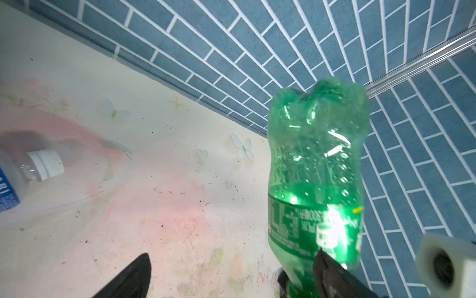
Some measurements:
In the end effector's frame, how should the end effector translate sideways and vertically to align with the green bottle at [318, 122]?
right 5.9 centimeters, up 6.0 centimeters
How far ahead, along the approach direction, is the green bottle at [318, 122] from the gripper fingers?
roughly 4.8 centimeters
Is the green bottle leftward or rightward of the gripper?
right
